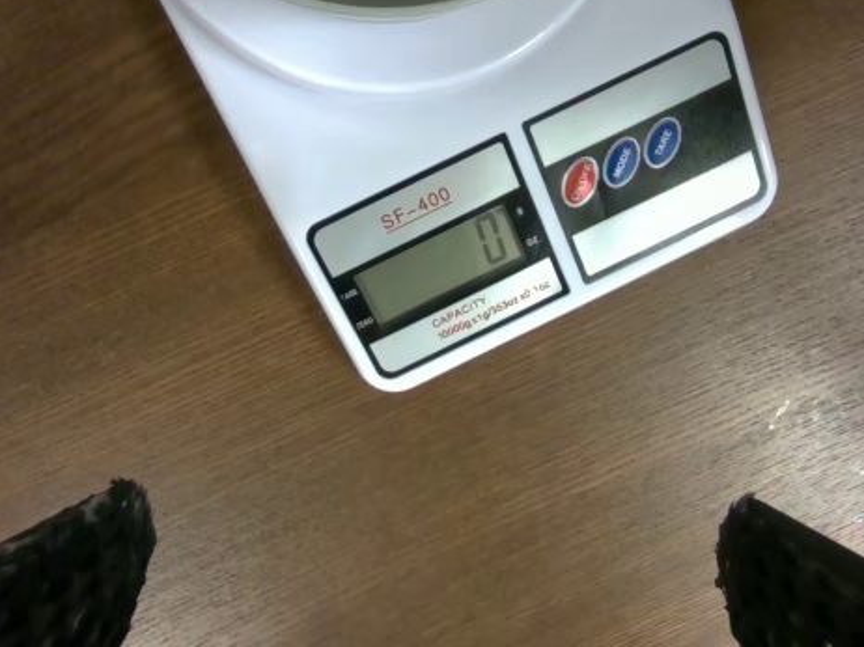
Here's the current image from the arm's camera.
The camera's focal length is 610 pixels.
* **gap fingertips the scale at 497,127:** 12 centimeters
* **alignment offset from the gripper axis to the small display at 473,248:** 1 centimeter to the right, 1 centimeter up
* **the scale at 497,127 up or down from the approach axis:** up
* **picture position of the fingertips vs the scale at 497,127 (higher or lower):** lower
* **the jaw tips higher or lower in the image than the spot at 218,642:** higher
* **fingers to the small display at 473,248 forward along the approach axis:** 11 centimeters
